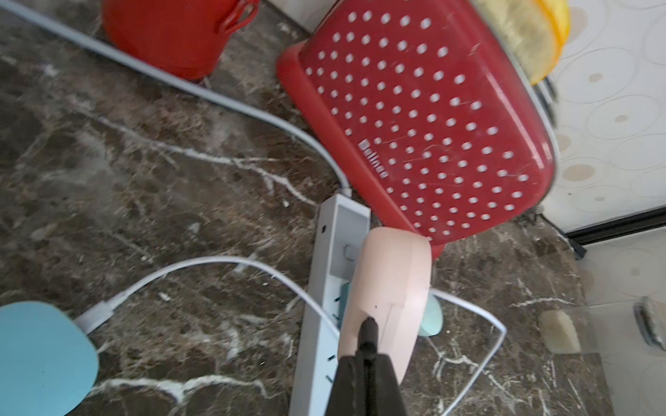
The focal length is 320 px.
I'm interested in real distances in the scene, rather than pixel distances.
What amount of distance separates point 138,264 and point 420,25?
26.1 centimetres

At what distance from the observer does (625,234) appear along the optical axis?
706 millimetres

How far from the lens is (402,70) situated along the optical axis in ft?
0.863

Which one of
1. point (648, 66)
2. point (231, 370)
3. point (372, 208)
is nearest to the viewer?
point (231, 370)

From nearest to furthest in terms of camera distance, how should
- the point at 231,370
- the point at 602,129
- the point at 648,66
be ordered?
the point at 231,370, the point at 648,66, the point at 602,129

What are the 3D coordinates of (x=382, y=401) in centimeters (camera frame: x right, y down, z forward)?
(1.2, 4.1, 7.5)

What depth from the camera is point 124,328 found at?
0.722 ft

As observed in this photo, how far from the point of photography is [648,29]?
379 millimetres

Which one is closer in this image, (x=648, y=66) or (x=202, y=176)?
(x=202, y=176)

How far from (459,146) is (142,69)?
26.9 cm

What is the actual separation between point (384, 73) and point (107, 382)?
28.0cm

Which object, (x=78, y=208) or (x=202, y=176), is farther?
(x=202, y=176)

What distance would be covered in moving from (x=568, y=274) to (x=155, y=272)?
31.00 inches

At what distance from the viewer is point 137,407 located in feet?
0.697

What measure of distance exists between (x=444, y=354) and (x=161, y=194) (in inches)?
13.12

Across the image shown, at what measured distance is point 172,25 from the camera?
0.238 metres

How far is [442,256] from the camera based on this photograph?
433 mm

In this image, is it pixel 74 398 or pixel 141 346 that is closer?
pixel 74 398

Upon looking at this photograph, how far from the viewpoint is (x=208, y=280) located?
0.839ft

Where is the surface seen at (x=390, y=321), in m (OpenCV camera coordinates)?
(0.020, 0.036, 0.110)

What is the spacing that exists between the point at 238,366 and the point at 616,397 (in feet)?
2.687

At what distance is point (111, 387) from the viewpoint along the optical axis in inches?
8.21

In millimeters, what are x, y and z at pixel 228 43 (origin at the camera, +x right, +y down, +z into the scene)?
(-105, -158, 332)
